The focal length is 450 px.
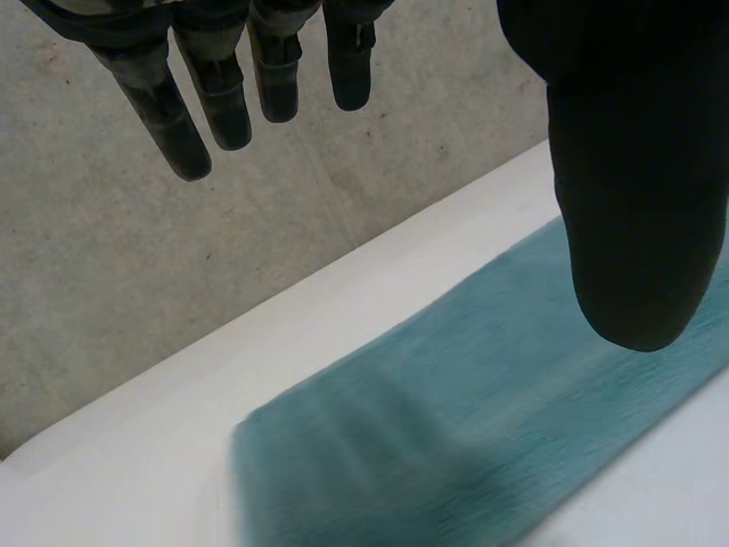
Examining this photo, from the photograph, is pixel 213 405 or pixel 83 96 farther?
pixel 83 96

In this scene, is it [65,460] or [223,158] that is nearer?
[65,460]

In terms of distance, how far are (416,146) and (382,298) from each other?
0.343 m

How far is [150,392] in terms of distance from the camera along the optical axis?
21.82 inches

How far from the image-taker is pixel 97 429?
0.522 metres

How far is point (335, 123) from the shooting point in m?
0.690

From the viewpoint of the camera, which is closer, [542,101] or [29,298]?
[29,298]

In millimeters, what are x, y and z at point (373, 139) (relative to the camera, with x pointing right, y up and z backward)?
(12, 220, -715)

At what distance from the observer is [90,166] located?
0.579 metres

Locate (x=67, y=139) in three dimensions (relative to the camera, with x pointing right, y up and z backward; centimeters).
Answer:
(-38.0, 17.6, -56.5)

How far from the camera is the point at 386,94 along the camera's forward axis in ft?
2.339

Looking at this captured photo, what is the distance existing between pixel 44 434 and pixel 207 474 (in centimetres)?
38.4

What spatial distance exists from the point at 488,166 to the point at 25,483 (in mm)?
786

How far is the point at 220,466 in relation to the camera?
1.152 ft

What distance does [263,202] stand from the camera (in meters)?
0.666

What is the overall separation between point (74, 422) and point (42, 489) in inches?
5.81

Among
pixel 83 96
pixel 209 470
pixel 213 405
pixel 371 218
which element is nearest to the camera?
pixel 209 470

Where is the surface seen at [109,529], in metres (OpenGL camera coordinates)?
(-0.194, -0.192, -0.337)

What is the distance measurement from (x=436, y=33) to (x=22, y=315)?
2.414 ft

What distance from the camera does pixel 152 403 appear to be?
523 mm

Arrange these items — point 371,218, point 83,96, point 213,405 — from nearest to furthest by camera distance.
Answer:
1. point 213,405
2. point 83,96
3. point 371,218

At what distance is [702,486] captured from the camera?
0.624 feet

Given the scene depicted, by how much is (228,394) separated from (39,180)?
1.243ft
